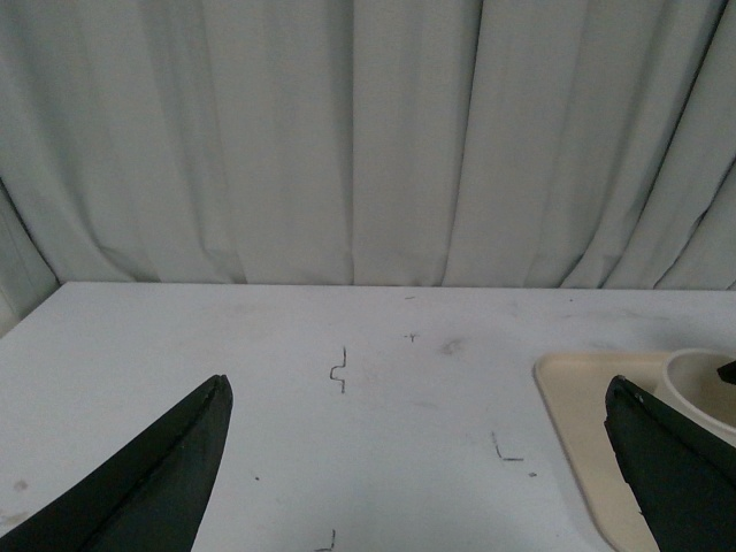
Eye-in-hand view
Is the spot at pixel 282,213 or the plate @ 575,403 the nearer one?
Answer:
It's the plate @ 575,403.
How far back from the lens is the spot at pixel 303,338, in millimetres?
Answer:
About 522 mm.
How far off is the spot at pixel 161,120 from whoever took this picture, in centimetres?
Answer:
It's roughly 47 cm from the lens.
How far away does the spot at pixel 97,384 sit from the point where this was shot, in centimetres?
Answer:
Approximately 46 cm.
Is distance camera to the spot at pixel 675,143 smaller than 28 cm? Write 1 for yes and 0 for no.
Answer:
0
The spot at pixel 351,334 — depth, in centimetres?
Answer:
The camera is 53 cm from the spot at pixel 351,334.
